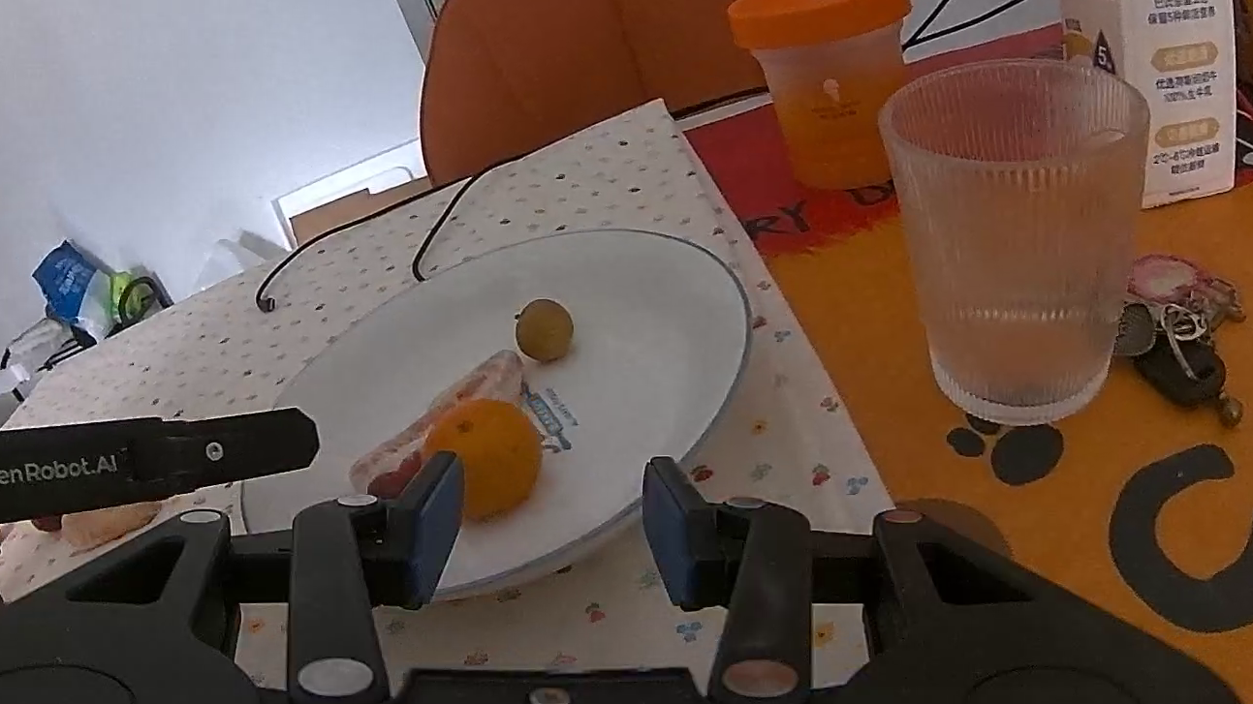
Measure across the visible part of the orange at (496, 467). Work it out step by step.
Physical span ≈ 4.0 cm
Edges: (455, 406), (521, 503)
Span in the image = √((521 − 455)² + (503 − 406)²) = 117 px
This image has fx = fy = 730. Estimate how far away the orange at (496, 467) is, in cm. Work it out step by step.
Distance from the camera = focal length × physical span / span in the image = 730 × 4.0 / 117 = 25.0 cm
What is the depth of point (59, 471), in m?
0.124
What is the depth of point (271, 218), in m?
1.865
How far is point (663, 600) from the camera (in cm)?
20.1
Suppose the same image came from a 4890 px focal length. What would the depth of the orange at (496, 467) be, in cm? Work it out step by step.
Distance from the camera = focal length × physical span / span in the image = 4890 × 4.0 / 117 = 167.2 cm
